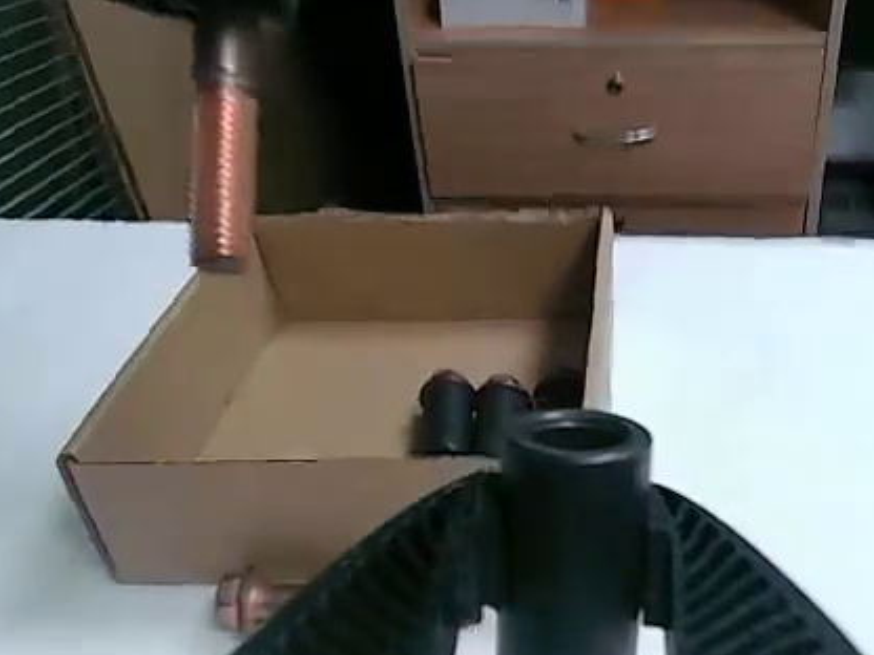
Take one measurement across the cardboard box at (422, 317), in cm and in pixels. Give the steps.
Real span: about 19.6 cm
Opposite edges: (84, 513), (606, 212)
Apparent span = sqrt((606 - 84)^2 + (513 - 212)^2) = 603 px
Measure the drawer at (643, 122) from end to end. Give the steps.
Real span: about 39.7 cm
Opposite edges: (421, 122), (814, 122)
Apparent span = 814 - 421 = 393 px
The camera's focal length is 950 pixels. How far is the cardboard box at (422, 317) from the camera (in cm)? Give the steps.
Distance from the camera = focal length * real span / apparent span = 950 * 19.6 / 603 = 30.9 cm
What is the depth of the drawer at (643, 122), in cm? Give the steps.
Distance from the camera = focal length * real span / apparent span = 950 * 39.7 / 393 = 96.0 cm
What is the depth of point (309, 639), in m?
0.10
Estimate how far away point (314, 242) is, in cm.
36.4
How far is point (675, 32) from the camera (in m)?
0.95
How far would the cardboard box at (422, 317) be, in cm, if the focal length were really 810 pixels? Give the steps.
Distance from the camera = focal length * real span / apparent span = 810 * 19.6 / 603 = 26.3 cm
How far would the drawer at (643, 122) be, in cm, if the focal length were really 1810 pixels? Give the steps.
Distance from the camera = focal length * real span / apparent span = 1810 * 39.7 / 393 = 182.8 cm
